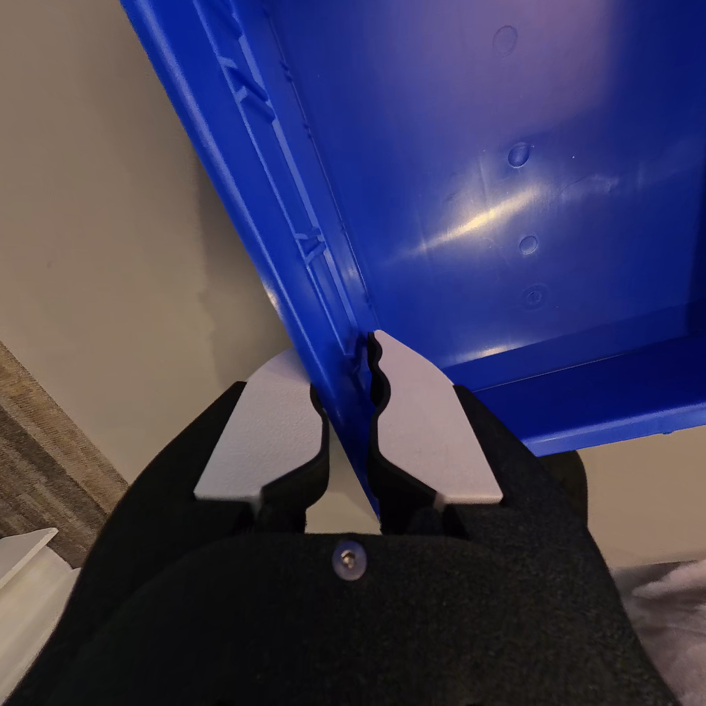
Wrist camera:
The camera is separated from the blue plastic bin near [496, 172] by fifteen centimetres.
The camera is separated from the surface at [126, 119] by fifteen centimetres.
The camera is separated from the beige tabletop near [95, 191] by seventeen centimetres.
The camera is separated from the surface at [164, 462] by seven centimetres.
The camera is separated from the surface at [616, 359] by eighteen centimetres.
The camera is separated from the surface at [70, 52] by fourteen centimetres.
Looking at the surface at [138, 42] and the surface at [110, 398], what sits nearer the lens is the surface at [138, 42].
